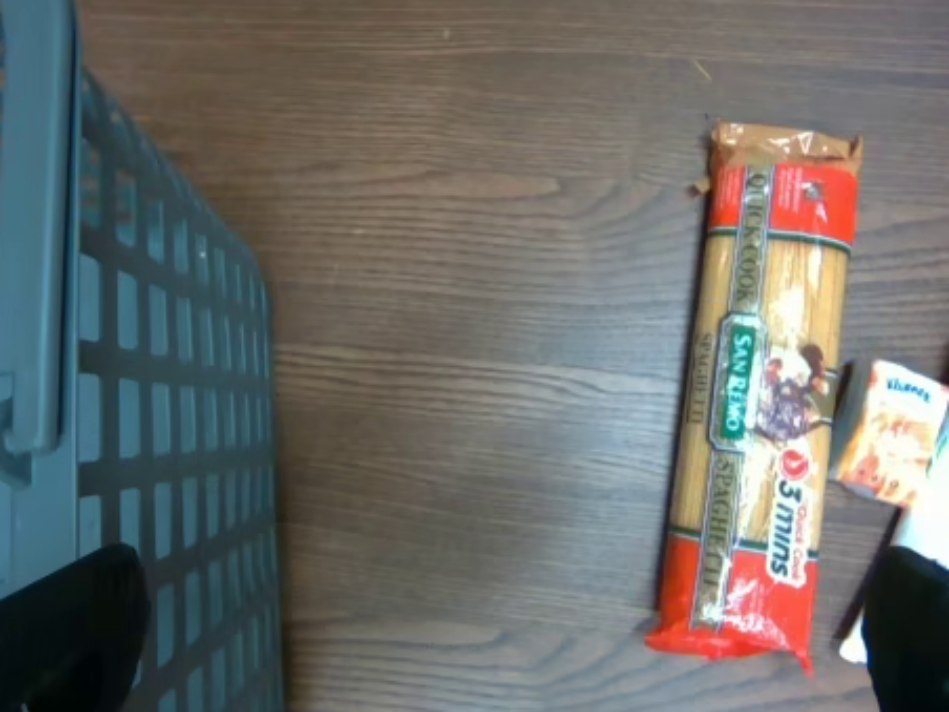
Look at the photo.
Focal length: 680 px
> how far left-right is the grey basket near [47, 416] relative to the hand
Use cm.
10.9 cm to the left
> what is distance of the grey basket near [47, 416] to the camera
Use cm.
Approx. 16.4 cm
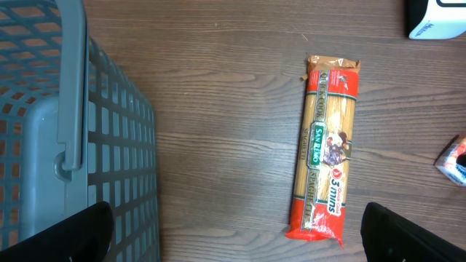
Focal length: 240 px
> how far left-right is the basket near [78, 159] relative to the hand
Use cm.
10.9 cm to the left
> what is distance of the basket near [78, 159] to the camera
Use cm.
Approx. 16.5 cm
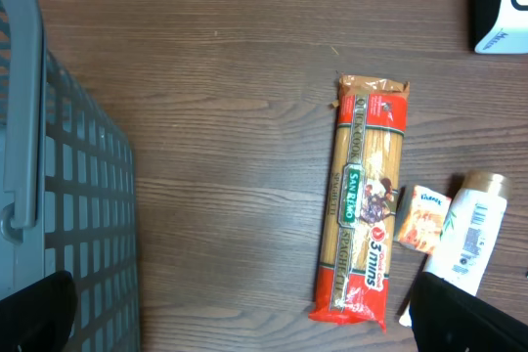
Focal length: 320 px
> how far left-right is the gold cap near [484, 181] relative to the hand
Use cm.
29.3 cm to the right
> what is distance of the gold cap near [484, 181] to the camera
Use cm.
Approx. 37.5 cm
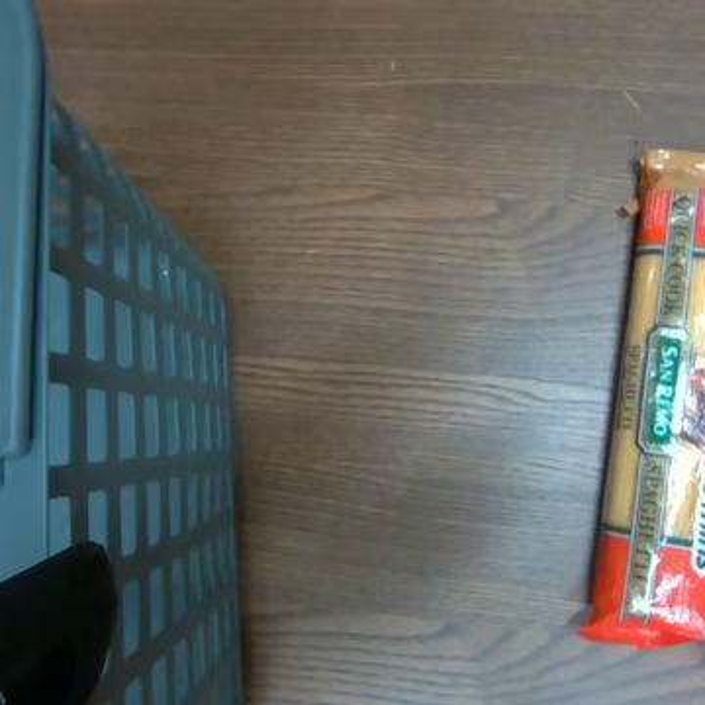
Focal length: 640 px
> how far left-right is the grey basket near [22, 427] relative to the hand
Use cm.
10.9 cm to the left
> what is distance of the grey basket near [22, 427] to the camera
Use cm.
Approx. 16.5 cm
